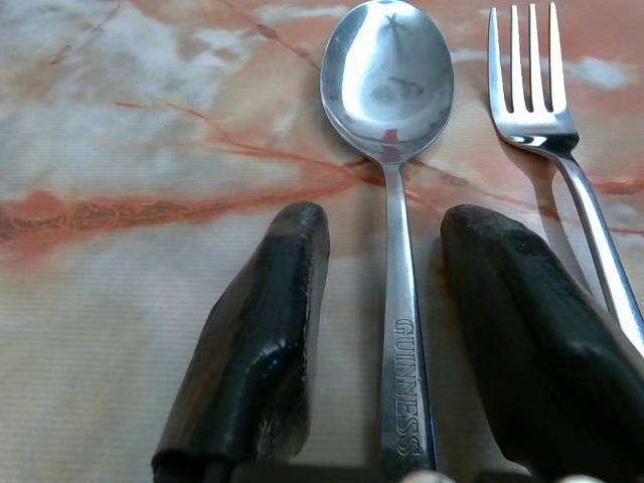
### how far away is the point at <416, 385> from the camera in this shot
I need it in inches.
The depth is 3.1 inches.

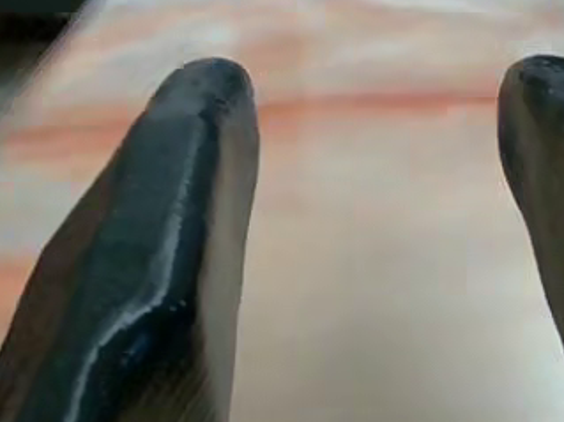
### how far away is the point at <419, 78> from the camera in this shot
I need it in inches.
The depth is 9.1 inches.

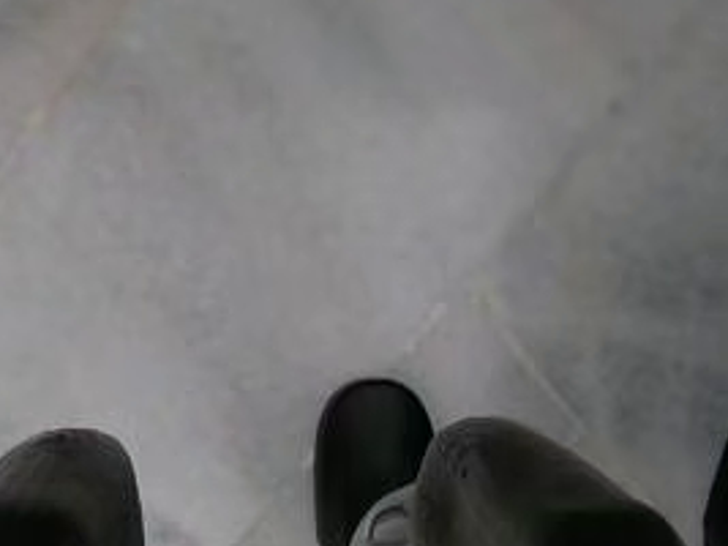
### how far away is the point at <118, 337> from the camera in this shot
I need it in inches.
The depth is 26.1 inches.

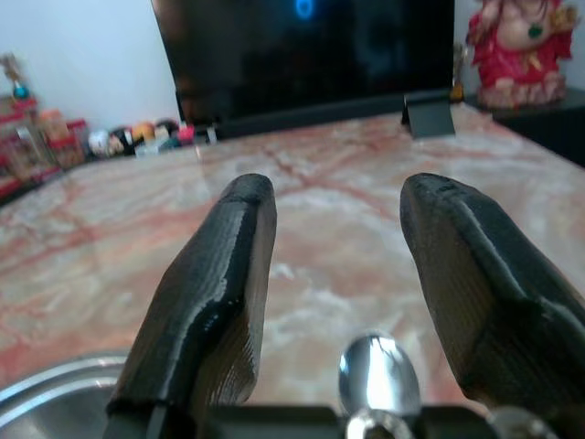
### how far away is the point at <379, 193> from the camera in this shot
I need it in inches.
The depth is 18.1 inches.

